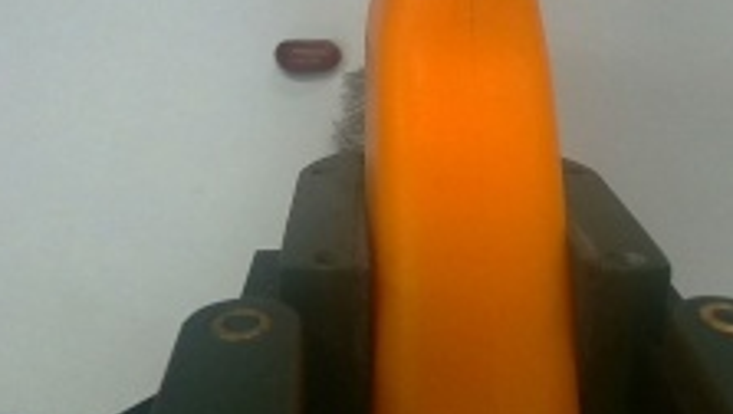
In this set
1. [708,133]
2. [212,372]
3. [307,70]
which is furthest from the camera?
[307,70]

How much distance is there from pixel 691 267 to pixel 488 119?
69 millimetres

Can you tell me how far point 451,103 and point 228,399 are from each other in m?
0.04

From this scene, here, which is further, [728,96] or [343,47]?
[343,47]

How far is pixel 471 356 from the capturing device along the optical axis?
7.6 cm

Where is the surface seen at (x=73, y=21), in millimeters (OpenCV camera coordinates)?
(-75, -48, 187)

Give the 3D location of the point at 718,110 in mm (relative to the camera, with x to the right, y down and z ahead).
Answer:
(69, -19, 137)

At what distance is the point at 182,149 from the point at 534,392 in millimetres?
115

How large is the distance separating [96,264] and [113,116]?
36 mm

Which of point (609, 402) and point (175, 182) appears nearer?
point (609, 402)

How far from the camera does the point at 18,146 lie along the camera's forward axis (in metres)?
0.18

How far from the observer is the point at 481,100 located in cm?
8.4

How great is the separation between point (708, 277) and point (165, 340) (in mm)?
110

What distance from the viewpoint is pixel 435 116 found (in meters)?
0.08

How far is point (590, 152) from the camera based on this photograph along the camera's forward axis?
141 millimetres

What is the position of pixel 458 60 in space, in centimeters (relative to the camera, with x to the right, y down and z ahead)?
(1.1, -1.7, 8.5)

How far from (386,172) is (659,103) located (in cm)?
8.0

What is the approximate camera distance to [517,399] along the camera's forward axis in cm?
7.5

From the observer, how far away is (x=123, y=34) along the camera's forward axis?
18.1 centimetres

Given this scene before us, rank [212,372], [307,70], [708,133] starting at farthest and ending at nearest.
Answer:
[307,70] > [708,133] > [212,372]

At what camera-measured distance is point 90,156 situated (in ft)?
0.57

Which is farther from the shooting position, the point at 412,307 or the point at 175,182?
the point at 175,182

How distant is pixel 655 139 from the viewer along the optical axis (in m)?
0.14
